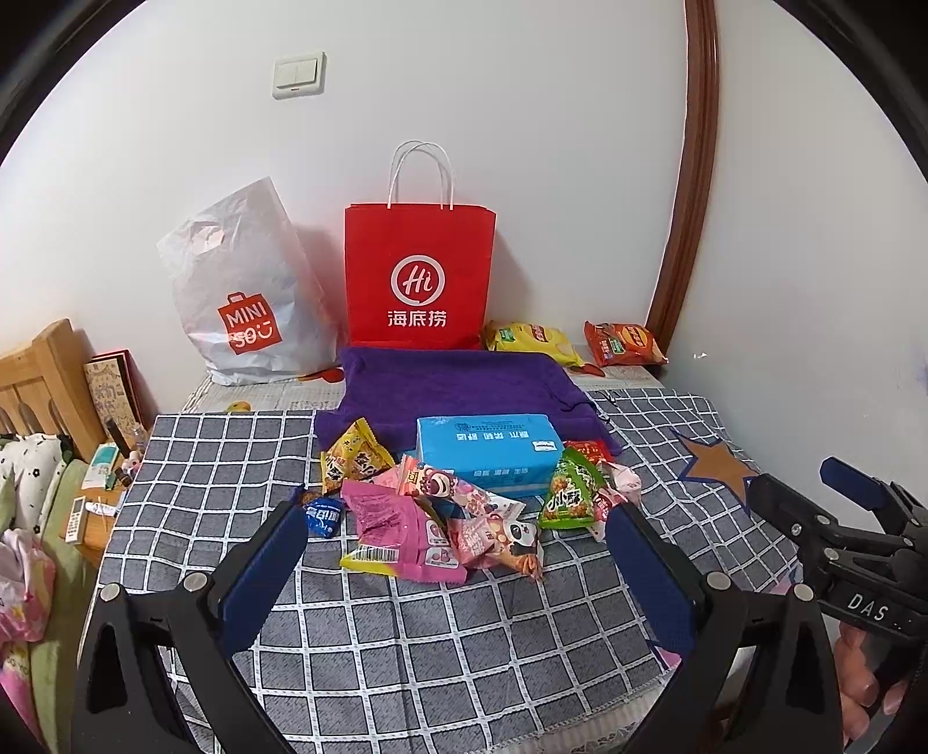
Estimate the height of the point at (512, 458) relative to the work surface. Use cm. Its height is 5.2 cm.
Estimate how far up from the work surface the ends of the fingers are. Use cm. I'd estimate 19.1 cm.
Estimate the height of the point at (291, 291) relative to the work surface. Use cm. It's 14.4 cm up.
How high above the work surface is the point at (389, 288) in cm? It's 13.0 cm up.
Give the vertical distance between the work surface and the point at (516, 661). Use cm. Its height is 0.0 cm.
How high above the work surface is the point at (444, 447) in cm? Its height is 5.3 cm.
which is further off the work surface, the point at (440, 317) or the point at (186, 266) The point at (186, 266) is higher.
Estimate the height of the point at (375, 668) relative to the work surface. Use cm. It's 0.0 cm up.
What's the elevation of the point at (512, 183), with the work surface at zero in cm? Its height is 31.6 cm.
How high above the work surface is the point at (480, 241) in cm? Its height is 21.3 cm.
